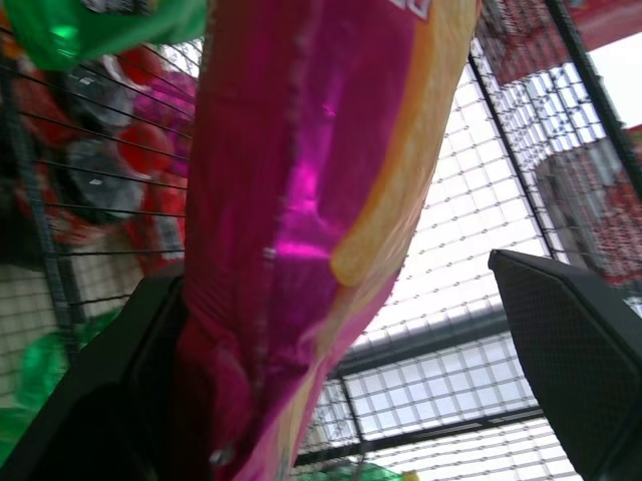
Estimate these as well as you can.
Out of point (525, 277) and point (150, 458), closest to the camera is point (150, 458).
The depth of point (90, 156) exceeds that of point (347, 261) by 23.1 cm.
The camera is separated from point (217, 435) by 6.1 cm.
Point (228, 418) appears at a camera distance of 6.0 cm.
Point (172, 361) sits 6.7 cm from the camera.
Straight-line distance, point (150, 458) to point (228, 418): 1.5 cm.
